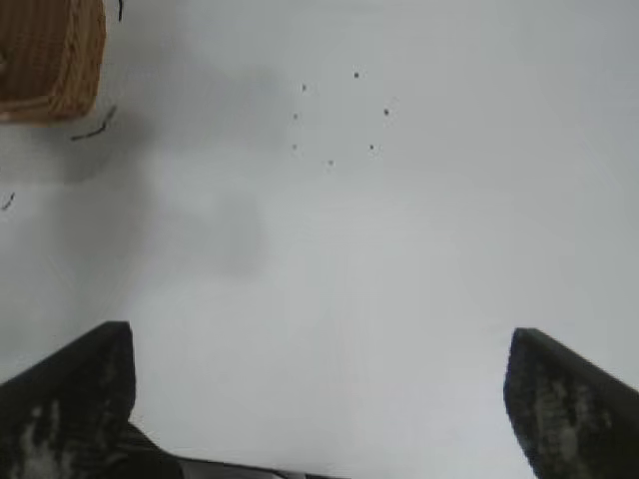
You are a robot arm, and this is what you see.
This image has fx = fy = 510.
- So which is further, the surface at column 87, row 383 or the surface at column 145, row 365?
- The surface at column 145, row 365
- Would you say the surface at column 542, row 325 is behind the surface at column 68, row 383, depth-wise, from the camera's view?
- Yes
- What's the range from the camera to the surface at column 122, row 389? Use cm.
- Roughly 11.3 centimeters
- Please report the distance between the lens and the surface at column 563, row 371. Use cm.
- Roughly 9.8 centimeters
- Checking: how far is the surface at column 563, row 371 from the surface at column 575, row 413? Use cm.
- Roughly 0.8 centimeters
